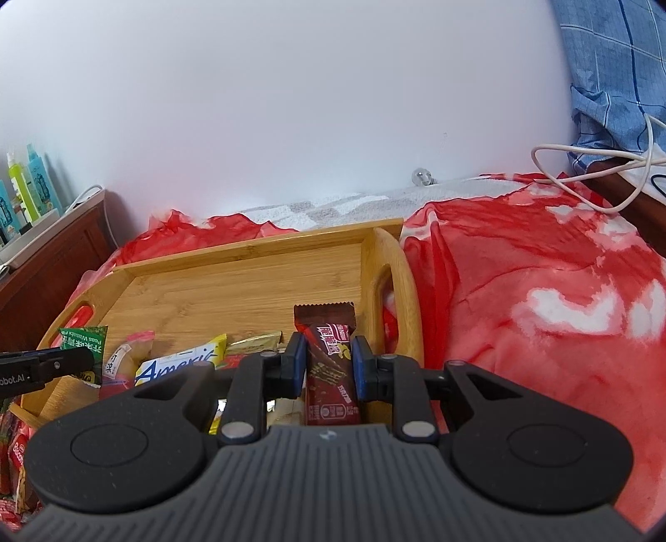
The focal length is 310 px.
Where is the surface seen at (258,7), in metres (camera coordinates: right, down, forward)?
(-0.116, -0.420, 0.366)

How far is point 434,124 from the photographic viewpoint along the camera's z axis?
0.460 metres

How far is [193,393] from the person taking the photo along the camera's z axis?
0.068m

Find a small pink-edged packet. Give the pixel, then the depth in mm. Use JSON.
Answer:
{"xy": [125, 355], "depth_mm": 193}

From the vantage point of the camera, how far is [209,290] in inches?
11.40

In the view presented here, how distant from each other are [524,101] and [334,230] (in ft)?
1.426

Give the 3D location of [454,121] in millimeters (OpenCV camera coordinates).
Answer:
(210, -242, 453)

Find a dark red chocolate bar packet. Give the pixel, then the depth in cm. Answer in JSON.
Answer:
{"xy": [329, 359], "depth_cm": 12.7}

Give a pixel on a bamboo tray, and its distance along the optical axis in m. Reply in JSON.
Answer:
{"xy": [233, 284], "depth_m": 0.289}

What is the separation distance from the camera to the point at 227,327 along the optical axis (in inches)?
9.32

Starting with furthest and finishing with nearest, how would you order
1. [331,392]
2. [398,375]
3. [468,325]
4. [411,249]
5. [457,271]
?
[411,249], [457,271], [468,325], [331,392], [398,375]

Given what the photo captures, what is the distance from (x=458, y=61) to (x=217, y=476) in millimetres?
558

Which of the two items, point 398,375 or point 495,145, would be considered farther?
point 495,145

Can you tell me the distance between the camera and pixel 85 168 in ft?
1.763

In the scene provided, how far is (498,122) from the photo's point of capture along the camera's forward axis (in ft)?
1.444

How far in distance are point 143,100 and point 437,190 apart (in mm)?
559

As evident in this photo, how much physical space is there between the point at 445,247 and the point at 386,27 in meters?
0.374

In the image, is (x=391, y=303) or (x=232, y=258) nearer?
(x=391, y=303)

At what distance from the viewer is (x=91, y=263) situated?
0.493m

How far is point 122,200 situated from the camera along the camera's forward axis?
1.906ft
